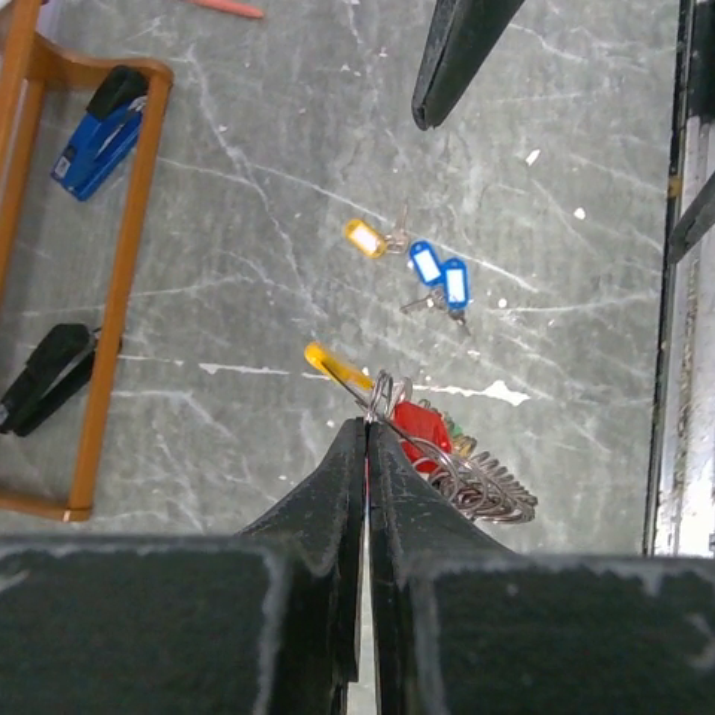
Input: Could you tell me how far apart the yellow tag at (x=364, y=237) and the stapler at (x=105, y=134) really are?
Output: I get 12.2 inches.
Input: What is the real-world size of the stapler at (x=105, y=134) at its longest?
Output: Estimated 5.9 inches.
